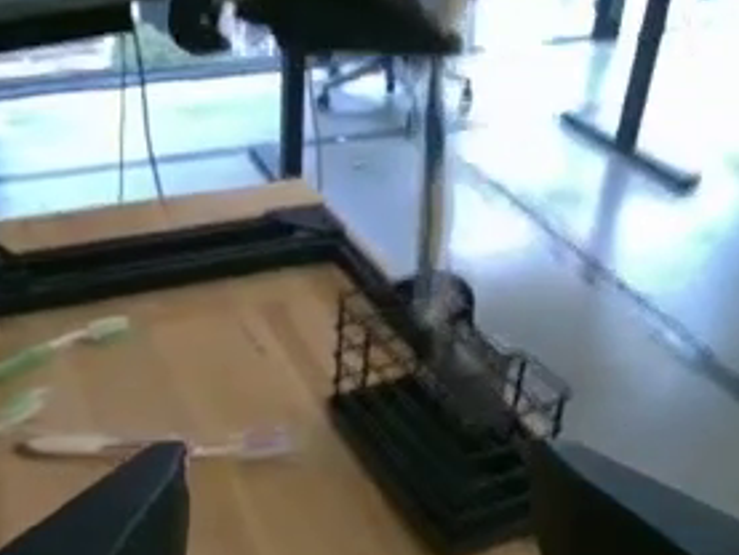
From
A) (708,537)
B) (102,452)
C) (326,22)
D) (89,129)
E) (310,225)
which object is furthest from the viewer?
(89,129)

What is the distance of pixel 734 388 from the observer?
219.9 centimetres

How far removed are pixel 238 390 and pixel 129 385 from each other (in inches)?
3.25

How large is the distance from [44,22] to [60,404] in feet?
2.072

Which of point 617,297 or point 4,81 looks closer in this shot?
point 617,297

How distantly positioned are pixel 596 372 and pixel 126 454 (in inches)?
71.40

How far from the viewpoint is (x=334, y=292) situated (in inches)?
30.33

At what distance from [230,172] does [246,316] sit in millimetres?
2435

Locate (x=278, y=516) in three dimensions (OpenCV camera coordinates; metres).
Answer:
(-0.058, 0.149, 0.531)

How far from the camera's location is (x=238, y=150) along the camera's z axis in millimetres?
3264

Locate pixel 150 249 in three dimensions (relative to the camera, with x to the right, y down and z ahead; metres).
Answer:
(-0.206, -0.026, 0.795)

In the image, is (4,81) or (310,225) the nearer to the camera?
(310,225)

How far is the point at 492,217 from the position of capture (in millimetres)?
2986

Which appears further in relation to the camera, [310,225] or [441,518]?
[310,225]

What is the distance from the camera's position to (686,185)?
3.274m

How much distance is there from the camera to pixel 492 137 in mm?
3632

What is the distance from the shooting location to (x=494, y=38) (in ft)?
14.479

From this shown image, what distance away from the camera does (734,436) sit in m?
2.029

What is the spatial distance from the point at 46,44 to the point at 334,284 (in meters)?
0.563

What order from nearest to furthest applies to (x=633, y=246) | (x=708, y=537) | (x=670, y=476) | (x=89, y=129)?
(x=708, y=537) < (x=670, y=476) < (x=633, y=246) < (x=89, y=129)

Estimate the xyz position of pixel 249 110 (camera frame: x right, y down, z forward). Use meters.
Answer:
(-0.512, -0.695, 3.626)

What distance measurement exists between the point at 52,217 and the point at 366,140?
271.0 cm

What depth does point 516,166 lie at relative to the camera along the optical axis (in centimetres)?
336.7
